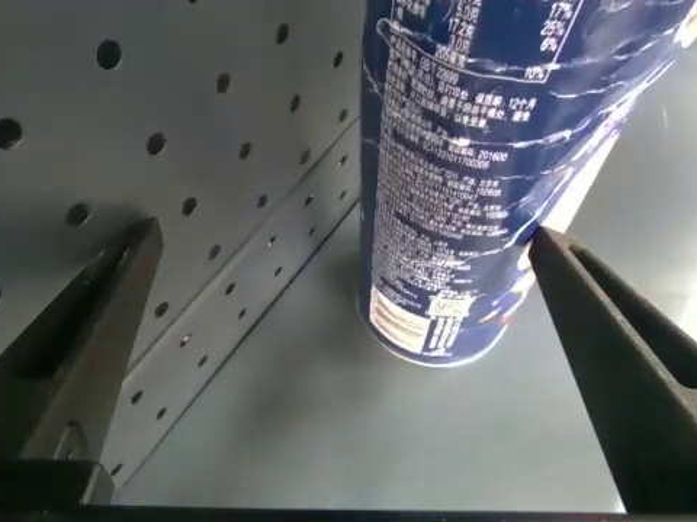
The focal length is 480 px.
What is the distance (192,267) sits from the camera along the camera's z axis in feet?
0.483

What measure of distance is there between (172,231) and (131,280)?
0.031 meters

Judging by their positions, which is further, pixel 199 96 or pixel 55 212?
pixel 199 96

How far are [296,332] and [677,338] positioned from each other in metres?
0.142

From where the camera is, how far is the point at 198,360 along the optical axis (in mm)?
178

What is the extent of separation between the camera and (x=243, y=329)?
7.85 inches

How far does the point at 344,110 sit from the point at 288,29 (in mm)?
55

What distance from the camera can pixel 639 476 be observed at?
0.089 m

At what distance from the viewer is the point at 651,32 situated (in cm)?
8.3

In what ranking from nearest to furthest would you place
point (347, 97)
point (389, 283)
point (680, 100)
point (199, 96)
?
point (199, 96) < point (389, 283) < point (347, 97) < point (680, 100)

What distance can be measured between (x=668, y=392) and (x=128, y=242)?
0.112 m

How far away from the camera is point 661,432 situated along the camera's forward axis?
8.4 centimetres

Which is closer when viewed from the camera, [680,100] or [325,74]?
[325,74]

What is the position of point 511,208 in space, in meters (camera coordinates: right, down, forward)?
(0.038, -0.012, 0.115)

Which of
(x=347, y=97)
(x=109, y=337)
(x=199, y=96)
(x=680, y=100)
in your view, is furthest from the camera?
(x=680, y=100)

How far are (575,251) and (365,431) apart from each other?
107mm

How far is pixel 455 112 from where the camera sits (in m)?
0.097

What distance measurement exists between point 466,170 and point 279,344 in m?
0.125

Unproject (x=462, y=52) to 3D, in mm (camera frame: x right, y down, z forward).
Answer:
(20, -37, 87)

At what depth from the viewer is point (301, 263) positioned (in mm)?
220

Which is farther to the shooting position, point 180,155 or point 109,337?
point 180,155

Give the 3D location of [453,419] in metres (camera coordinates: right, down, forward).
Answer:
(0.040, 0.062, 0.188)

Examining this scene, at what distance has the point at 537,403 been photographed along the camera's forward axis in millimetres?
192
